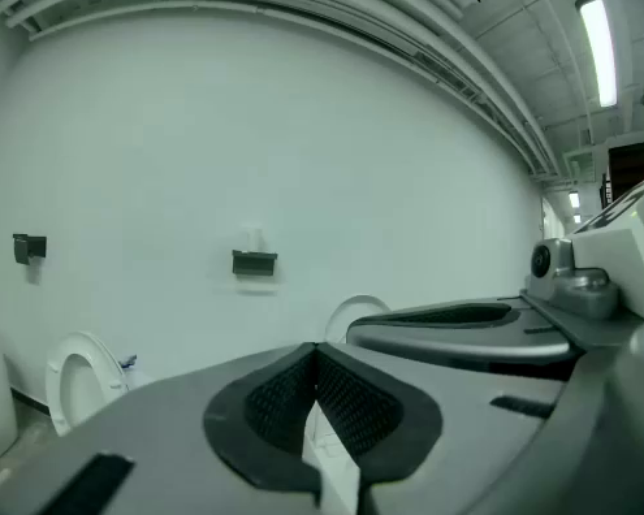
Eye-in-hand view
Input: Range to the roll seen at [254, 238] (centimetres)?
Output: 71 centimetres.
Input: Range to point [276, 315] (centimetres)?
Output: 85 centimetres.
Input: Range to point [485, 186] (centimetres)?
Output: 145 centimetres.
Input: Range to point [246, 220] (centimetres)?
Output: 78 centimetres.
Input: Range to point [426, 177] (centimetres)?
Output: 114 centimetres.
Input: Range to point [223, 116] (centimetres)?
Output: 70 centimetres.
